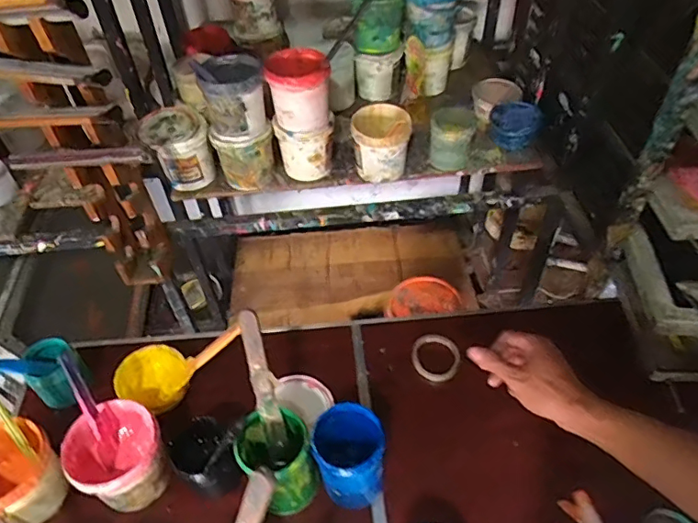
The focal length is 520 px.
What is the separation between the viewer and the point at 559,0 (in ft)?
3.33

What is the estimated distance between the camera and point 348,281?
175.7 centimetres

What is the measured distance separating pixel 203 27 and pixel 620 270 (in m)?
1.22

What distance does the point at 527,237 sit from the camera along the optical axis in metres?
1.63

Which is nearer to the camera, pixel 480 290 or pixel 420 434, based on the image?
pixel 420 434

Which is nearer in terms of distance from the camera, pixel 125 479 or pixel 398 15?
pixel 125 479

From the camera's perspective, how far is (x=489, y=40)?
4.869ft

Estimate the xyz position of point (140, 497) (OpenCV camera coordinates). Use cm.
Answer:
(-31.0, 35.1, 77.4)

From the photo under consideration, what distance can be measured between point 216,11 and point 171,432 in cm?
112.3

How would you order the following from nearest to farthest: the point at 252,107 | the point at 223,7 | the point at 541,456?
the point at 541,456
the point at 252,107
the point at 223,7

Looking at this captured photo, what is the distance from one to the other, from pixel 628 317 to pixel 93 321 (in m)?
1.38

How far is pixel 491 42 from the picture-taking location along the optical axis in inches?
58.52

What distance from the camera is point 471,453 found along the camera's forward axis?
2.754 ft

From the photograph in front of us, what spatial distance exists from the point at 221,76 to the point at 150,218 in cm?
31.2

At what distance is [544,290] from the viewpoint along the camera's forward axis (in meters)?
1.74

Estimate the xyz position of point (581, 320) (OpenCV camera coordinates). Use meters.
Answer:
(0.449, 0.114, 1.006)

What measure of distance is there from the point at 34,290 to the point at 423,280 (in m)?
1.04

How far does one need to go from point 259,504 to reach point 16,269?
102.9 centimetres

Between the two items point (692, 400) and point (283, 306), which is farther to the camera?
point (283, 306)

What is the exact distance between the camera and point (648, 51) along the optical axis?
0.77 m

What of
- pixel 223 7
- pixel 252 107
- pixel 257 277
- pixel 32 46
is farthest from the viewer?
pixel 257 277

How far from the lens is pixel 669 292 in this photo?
0.83 m

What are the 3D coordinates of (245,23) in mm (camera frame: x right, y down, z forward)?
(-264, -610, 1336)
